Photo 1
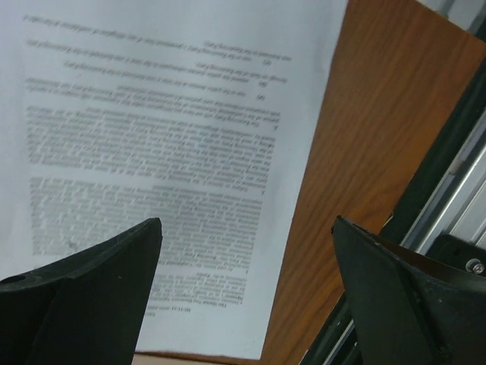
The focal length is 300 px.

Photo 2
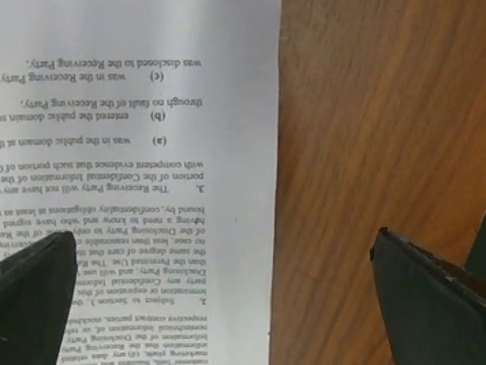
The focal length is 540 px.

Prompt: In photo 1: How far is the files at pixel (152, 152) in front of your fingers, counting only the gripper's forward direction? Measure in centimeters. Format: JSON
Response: {"answer_cm": 7.0}

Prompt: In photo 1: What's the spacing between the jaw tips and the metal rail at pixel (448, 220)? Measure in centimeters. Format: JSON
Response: {"answer_cm": 20.1}

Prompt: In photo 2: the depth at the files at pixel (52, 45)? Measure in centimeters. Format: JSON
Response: {"answer_cm": 17.3}

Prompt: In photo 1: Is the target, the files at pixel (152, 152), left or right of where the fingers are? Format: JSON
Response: {"answer": "left"}

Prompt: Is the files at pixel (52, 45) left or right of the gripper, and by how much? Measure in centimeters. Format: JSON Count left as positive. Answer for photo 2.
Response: {"left_cm": 5.5}

